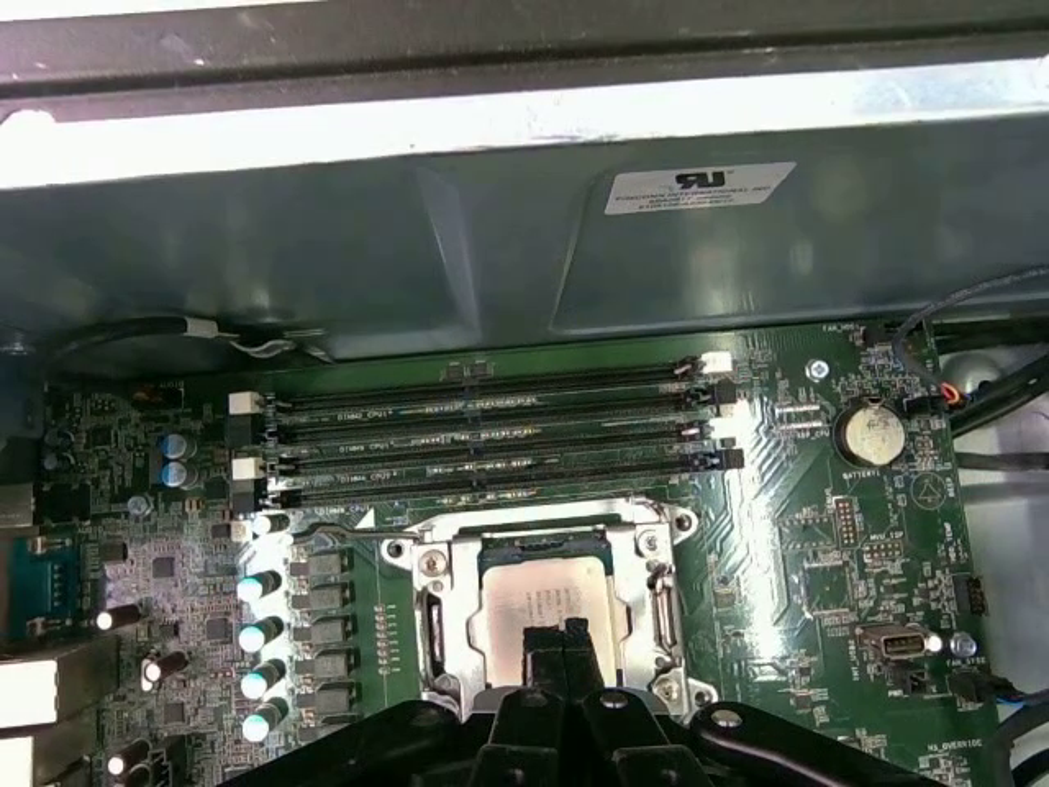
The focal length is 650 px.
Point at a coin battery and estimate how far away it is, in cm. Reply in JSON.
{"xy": [867, 433], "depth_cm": 21.3}
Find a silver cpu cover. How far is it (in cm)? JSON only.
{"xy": [526, 530], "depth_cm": 20.9}
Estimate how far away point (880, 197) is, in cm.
12.3
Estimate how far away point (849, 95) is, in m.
0.073
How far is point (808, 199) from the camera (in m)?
0.121
